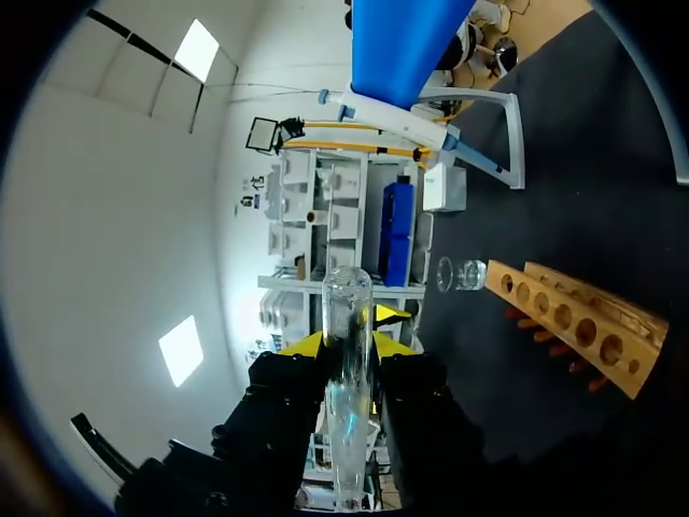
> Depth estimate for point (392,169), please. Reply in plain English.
The range from the camera to point (392,169) is 222 centimetres.
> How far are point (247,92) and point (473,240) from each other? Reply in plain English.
The estimated distance from point (473,240) to point (247,92) is 295 centimetres.
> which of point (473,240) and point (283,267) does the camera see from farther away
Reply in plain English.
Seen from the camera, of point (473,240) and point (283,267) the further one is point (283,267).
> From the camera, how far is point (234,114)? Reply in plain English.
The z-distance from the camera to point (234,114) is 213 centimetres.
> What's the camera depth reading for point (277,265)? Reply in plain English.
The distance between the camera and point (277,265) comes out to 243 centimetres.
